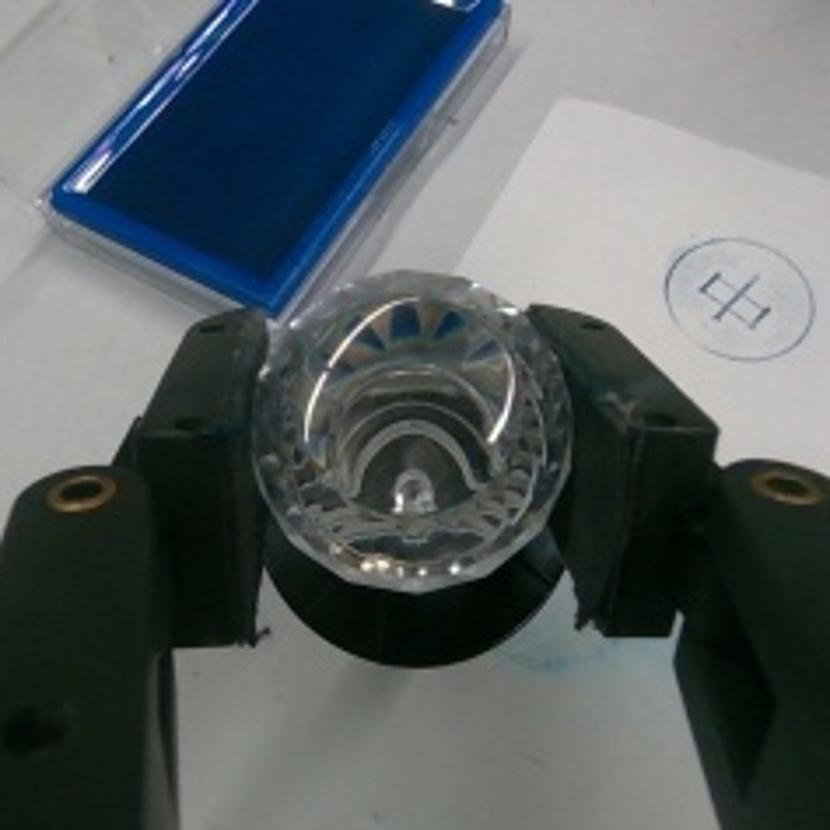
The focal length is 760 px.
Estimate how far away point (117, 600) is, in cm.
6.4
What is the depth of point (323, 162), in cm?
22.2
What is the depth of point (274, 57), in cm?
24.1
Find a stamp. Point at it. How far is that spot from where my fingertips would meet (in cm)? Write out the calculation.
Where the fingertips would meet: at (391, 388), depth ≈ 10.8 cm
Stamp: at (740, 302), depth ≈ 20.9 cm
Ahead = object depth - fingertip depth = 20.9 - 10.8 = 10.1 cm
Right of the fingertips ≈ 10.1 cm
Down from the fingertips ≈ -2.8 cm
Distance = sqrt(ahead^2 + right^2 + down^2) = sqrt(10.1^2 + 10.1^2 + (-2.8)^2) = 14.6 cm
